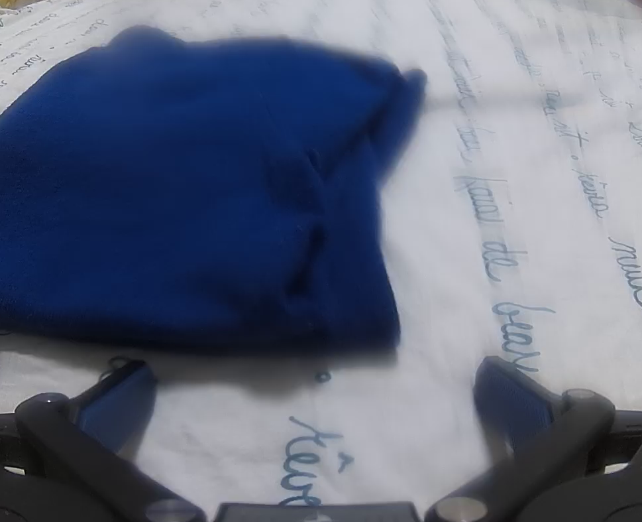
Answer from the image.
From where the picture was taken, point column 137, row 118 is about 213mm away.
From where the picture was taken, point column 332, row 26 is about 436mm away.
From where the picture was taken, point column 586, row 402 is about 80mm away.
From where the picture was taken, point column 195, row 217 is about 163mm away.
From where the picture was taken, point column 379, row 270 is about 146mm away.
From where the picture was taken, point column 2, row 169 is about 187mm away.
